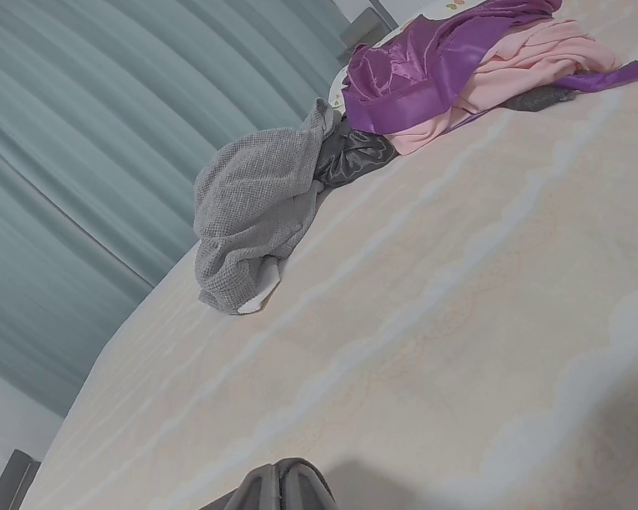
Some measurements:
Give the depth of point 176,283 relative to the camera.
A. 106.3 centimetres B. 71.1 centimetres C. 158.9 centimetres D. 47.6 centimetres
B.
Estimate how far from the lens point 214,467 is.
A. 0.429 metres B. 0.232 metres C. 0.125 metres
C.
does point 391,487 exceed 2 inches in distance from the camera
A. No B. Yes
B.
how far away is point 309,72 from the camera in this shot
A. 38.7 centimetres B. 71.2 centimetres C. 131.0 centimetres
C.
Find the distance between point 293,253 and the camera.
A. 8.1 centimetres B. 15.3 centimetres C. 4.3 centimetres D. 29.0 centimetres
D.
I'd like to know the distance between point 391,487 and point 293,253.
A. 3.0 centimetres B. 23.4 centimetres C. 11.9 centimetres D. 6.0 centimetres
B.
